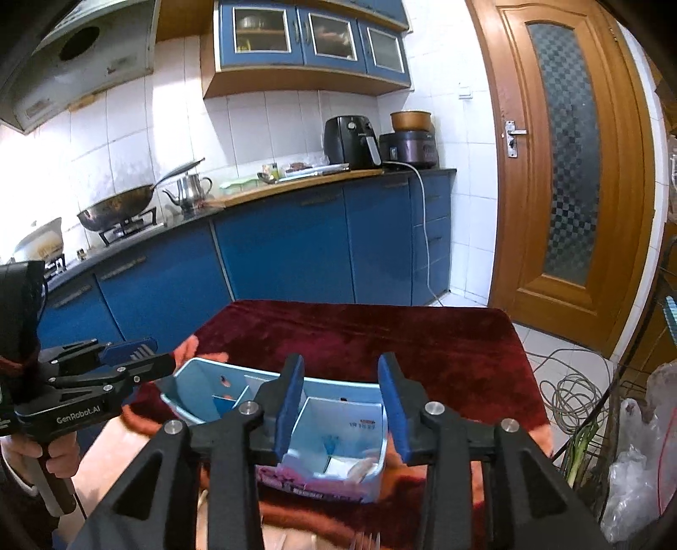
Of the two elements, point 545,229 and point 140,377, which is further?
point 545,229

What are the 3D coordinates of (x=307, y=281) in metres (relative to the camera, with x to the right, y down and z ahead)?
(-0.111, -0.044, 0.906)

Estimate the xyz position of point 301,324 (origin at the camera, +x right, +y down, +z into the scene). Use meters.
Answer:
(-0.064, 0.052, 0.440)

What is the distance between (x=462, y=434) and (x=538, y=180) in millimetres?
1265

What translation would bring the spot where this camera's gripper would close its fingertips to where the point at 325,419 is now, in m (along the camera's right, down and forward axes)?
(-0.013, 0.072, 0.075)

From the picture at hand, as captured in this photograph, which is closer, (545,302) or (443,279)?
(545,302)

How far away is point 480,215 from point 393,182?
58.9 centimetres

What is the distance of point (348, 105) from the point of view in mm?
1260

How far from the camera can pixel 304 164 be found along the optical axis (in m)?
0.987

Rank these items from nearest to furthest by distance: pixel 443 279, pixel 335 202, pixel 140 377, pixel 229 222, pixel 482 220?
pixel 140 377 < pixel 229 222 < pixel 335 202 < pixel 482 220 < pixel 443 279

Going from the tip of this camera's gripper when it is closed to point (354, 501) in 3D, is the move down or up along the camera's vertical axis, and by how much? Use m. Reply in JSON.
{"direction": "down", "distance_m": 0.149}

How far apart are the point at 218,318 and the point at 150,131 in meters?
0.986

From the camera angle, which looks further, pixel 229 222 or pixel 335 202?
pixel 335 202

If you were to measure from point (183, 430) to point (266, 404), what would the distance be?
1.23 inches

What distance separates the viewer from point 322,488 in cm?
16.3

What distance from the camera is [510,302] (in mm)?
1175

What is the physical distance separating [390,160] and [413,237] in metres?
0.430

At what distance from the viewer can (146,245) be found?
53.8 cm

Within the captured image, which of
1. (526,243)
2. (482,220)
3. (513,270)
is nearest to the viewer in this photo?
(526,243)

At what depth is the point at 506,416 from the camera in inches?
8.66

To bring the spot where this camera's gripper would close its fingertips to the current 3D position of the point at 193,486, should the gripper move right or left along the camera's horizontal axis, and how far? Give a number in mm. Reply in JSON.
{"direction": "left", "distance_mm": 45}

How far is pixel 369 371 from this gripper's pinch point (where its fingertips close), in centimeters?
21.0

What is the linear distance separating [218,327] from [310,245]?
1.590 ft

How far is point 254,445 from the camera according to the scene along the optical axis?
0.066m

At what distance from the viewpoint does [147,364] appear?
147 mm

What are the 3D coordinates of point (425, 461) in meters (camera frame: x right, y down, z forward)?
(0.026, 0.051, 0.064)

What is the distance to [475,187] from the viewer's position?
1.172 meters
